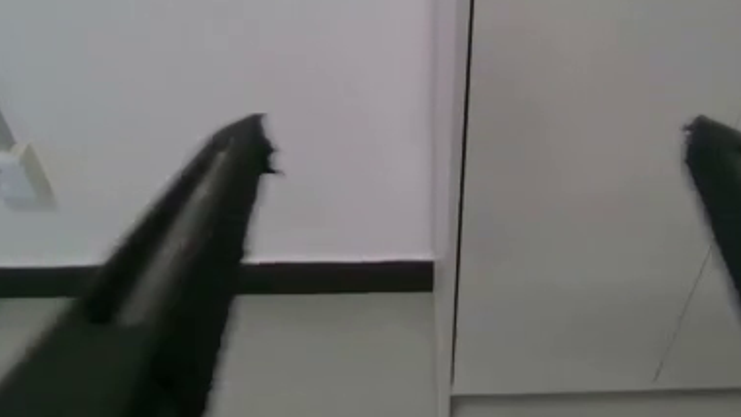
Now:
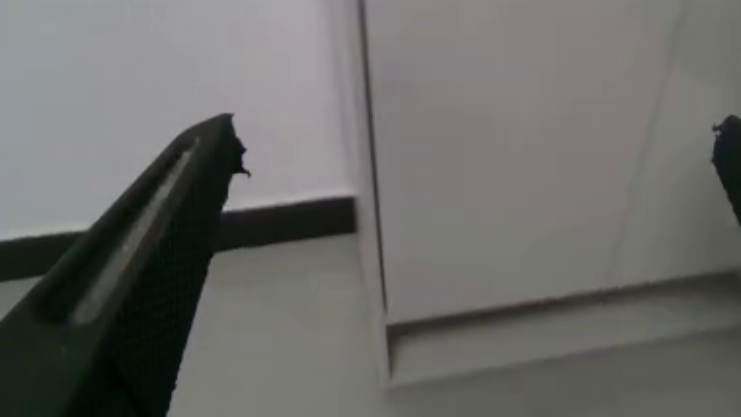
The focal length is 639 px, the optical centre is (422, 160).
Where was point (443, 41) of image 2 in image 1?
[539, 197]
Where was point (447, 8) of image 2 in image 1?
[546, 175]
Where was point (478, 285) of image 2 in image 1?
[540, 375]
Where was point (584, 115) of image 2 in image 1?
[651, 258]
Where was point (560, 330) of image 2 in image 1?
[608, 416]
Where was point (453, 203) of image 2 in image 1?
[528, 311]
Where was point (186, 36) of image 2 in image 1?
[316, 123]
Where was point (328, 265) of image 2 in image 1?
[406, 322]
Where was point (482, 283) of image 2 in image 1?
[543, 374]
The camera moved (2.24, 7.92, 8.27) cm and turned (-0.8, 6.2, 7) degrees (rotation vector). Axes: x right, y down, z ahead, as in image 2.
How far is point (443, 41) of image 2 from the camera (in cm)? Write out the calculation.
In image 1: (539, 197)
Lens distortion: small
Corrected for the turn = (539, 197) rotated by (0.8, -6.2, -7) degrees = (472, 177)
Shift in y = 177 - 41 = 136 px
Pixels from centre = 177 - 160 = 17 px
Depth = (focal length × move down - pixels from centre × move ahead) / shift = (639 × 7.92 - 17 × 8.27) / 136 = (5060.88 - 140.59) / 136 = 4920.29 / 136 = 36.2 cm
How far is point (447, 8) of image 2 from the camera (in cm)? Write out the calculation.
In image 1: (546, 175)
Lens distortion: small
Corrected for the turn = (546, 175) rotated by (0.8, -6.2, -7) degrees = (476, 155)
Shift in y = 155 - 8 = 147 px
Pixels from centre = 155 - 160 = -5 px
Depth = (focal length × move down - pixels from centre × move ahead) / shift = (639 × 7.92 - (-5) × 8.27) / 147 = (5060.88 - (-41.35)) / 147 = 5102.23 / 147 = 34.7 cm
